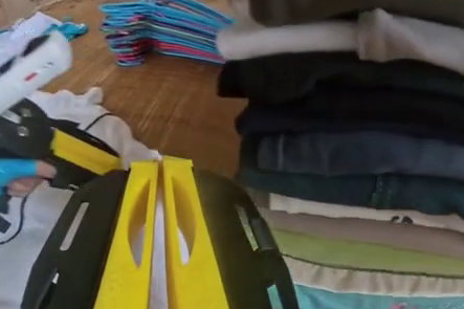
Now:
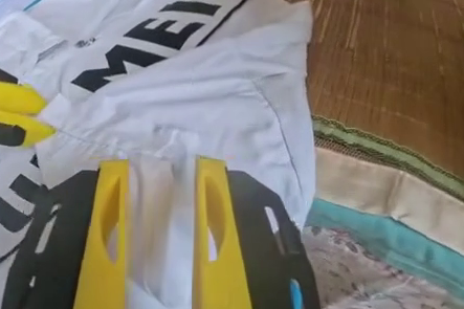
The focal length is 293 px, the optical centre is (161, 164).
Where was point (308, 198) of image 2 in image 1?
hidden
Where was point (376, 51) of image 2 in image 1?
[174, 151]
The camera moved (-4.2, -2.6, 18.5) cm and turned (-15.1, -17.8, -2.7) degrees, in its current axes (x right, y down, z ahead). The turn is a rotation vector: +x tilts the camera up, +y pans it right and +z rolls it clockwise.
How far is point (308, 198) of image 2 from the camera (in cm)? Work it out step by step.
Match in image 1: hidden, so can't triangulate
Depth ≈ 17.4 cm
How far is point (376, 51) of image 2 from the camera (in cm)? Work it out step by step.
Match in image 1: (174, 151)
Lens distortion: too large to triangulate
Depth ≈ 21.9 cm
